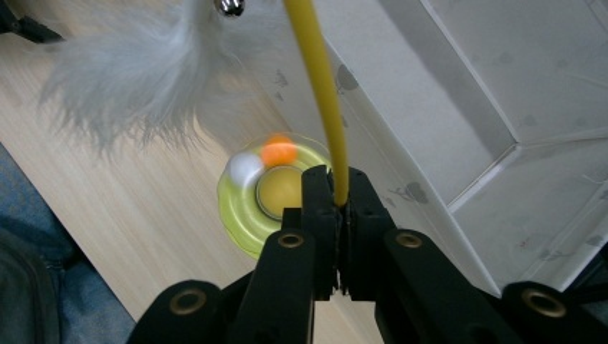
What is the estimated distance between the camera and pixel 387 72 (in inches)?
16.80

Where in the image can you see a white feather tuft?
(136, 79)

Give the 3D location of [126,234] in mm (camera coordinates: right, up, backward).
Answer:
(-201, -71, -352)

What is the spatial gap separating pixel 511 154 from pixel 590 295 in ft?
3.422

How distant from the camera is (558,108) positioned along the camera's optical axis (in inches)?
15.06

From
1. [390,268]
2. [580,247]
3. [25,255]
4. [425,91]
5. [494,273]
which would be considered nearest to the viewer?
[390,268]

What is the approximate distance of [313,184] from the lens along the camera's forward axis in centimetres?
10.3

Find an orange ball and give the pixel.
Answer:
[278, 152]

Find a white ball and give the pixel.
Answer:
(244,168)

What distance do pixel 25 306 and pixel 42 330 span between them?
3.2cm

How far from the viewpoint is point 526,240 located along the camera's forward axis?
287 millimetres

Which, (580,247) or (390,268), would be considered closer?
(390,268)

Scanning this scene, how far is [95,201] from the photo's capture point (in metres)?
0.349

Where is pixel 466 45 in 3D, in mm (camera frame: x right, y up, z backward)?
(232, 180, -440)

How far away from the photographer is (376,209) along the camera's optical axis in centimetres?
8.2

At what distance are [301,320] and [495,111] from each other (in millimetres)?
501

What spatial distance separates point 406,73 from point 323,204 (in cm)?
39.9

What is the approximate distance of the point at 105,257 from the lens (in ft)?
1.134

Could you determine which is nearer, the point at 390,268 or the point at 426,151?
the point at 390,268

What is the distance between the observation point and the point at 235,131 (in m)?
0.386
